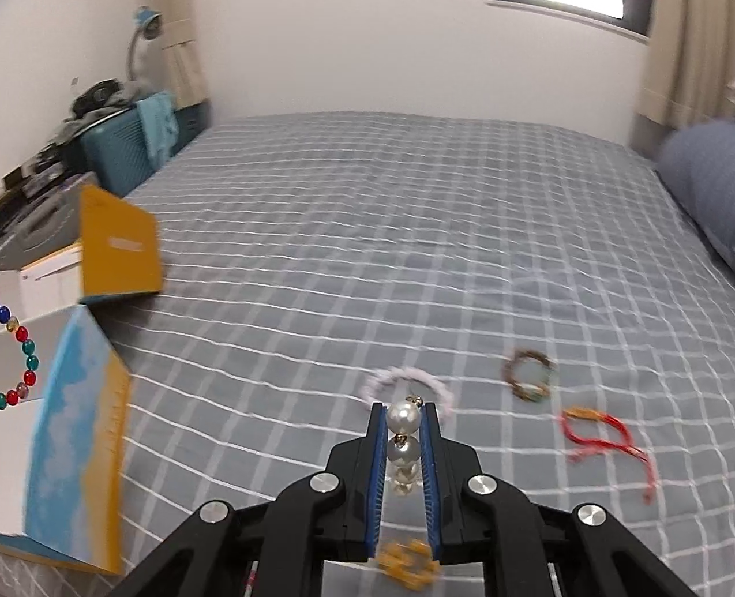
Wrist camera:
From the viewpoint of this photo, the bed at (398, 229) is 0.565 m away.
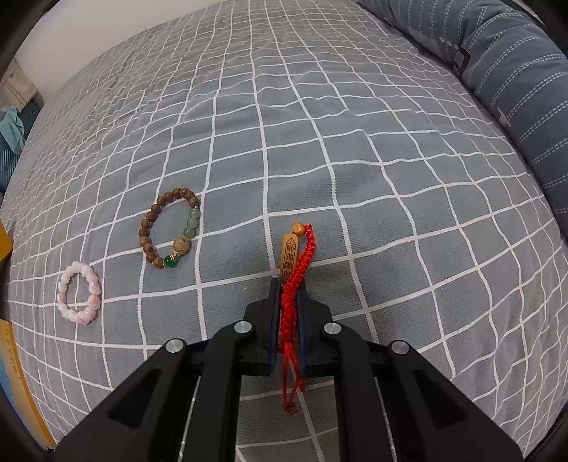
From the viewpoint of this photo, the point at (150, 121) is 0.222 m away.
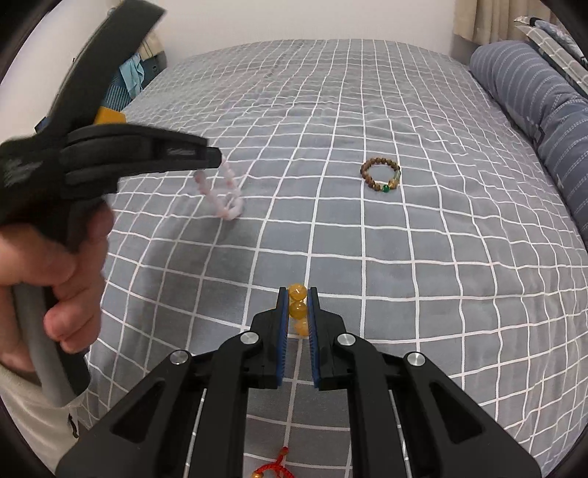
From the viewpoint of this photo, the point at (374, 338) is 0.164 m away.
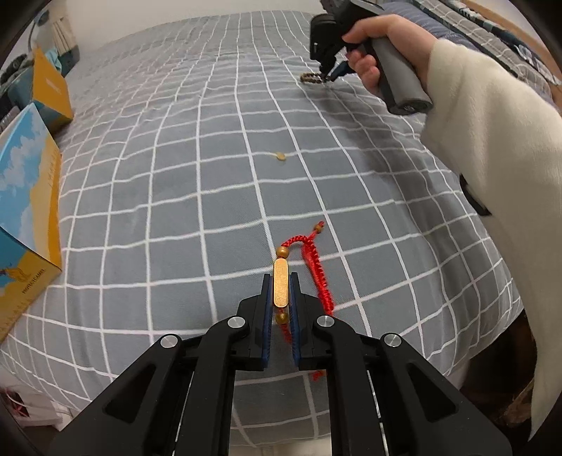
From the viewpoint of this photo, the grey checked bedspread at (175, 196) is 0.173 m away.
